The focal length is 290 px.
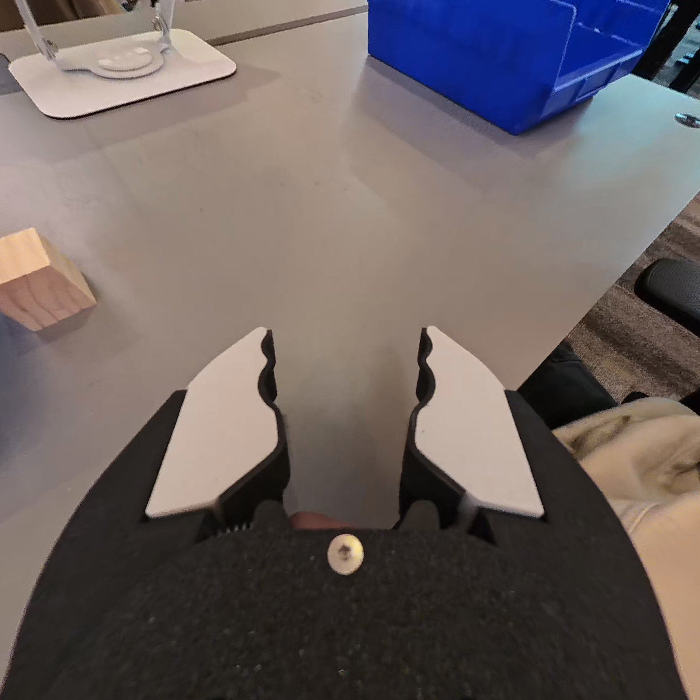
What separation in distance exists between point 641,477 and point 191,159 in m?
0.491

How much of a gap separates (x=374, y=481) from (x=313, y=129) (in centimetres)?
36.2

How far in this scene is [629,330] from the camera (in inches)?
44.47

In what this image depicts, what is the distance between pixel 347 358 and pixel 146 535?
0.485ft

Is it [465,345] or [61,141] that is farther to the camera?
[61,141]

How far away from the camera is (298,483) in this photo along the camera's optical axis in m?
0.159

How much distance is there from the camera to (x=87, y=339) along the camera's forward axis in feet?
0.631

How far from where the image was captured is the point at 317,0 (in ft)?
1.722

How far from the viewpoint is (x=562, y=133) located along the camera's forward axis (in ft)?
1.147

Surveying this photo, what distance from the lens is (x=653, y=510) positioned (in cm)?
17.9

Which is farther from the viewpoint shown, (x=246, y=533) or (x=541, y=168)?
(x=541, y=168)

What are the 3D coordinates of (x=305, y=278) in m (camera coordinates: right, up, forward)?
(-0.034, 0.055, 0.226)

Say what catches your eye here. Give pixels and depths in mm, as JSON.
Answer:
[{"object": "counter", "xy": [303, 208], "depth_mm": 264}]

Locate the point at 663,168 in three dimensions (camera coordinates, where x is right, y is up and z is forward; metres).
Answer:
(0.346, 0.200, 0.324)

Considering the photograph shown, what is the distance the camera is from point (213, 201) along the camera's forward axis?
26.2 cm

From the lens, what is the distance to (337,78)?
388 millimetres

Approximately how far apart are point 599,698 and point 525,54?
439 millimetres

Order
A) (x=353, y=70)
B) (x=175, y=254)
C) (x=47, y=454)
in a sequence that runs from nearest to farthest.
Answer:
(x=47, y=454) < (x=175, y=254) < (x=353, y=70)
